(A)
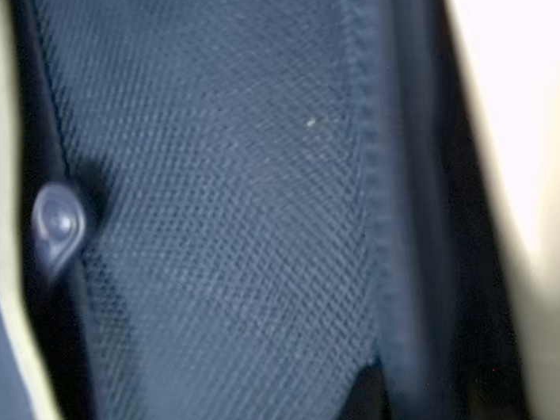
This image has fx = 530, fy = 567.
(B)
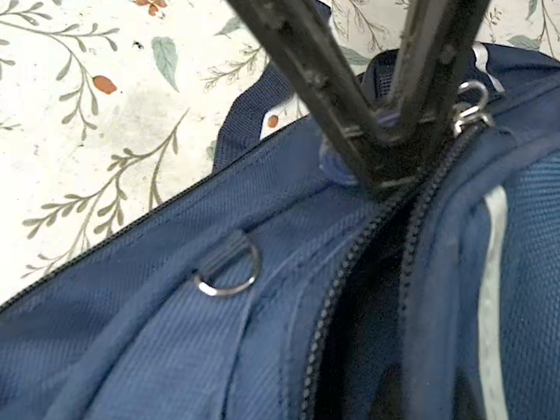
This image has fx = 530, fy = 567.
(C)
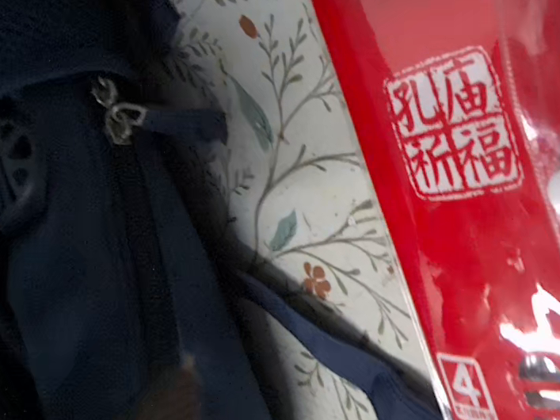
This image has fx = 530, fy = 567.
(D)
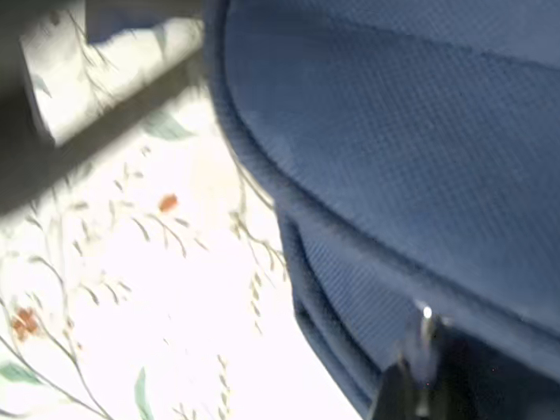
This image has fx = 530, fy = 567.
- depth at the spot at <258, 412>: 25.1 cm
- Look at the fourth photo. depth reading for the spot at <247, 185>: 25.2 cm
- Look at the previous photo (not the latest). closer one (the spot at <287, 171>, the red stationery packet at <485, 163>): The red stationery packet at <485, 163>
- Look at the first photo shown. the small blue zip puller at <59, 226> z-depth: 12.9 cm
